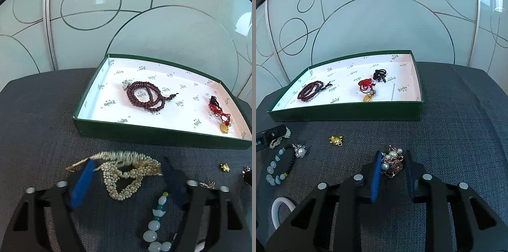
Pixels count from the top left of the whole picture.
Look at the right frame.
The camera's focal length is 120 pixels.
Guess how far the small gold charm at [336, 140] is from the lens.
14.9cm
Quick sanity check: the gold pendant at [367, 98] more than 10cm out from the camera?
yep
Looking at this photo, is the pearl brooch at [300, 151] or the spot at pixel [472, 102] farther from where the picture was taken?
the spot at pixel [472, 102]
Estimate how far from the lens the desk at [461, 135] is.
13.3cm
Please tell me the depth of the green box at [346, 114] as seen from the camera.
16.1cm
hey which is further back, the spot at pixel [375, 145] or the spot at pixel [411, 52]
the spot at pixel [411, 52]
